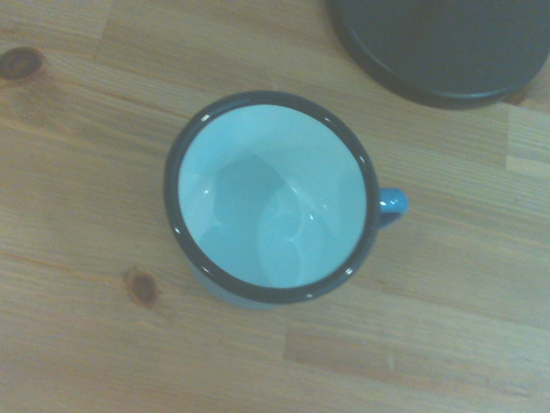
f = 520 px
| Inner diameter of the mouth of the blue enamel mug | 8.2 cm |
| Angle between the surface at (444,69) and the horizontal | 4 degrees |
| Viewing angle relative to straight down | 19 degrees |
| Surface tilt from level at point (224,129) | 84 degrees |
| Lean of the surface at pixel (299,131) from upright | 9 degrees |
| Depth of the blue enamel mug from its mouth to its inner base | 7.6 cm |
